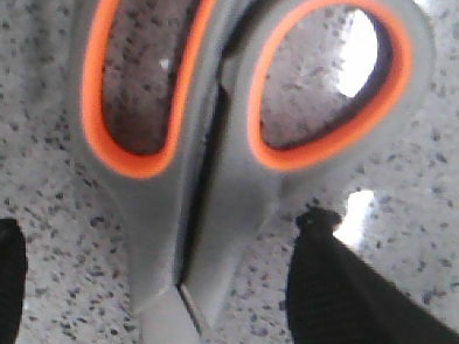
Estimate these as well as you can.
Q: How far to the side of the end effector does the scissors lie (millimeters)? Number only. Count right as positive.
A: +14
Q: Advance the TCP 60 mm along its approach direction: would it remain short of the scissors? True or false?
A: False.
